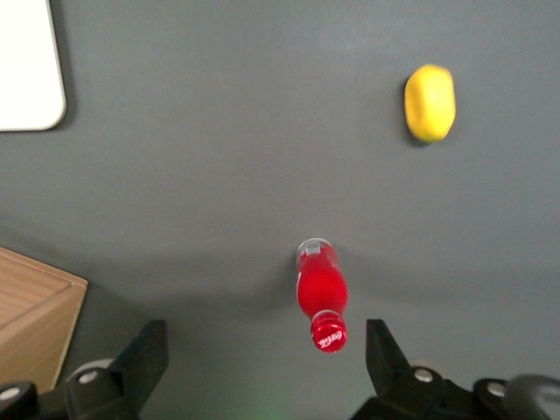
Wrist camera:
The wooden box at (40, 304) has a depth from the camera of 37.4 cm.
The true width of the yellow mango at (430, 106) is 5.2 cm.
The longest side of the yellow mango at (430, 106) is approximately 8.3 cm.
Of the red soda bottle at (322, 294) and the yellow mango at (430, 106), the yellow mango is less tall.
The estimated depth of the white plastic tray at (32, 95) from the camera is 39.4 cm.
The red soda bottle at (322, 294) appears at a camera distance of 29.2 cm.
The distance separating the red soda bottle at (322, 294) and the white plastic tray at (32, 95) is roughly 40.3 cm.
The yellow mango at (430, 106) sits 35.8 cm from the camera.
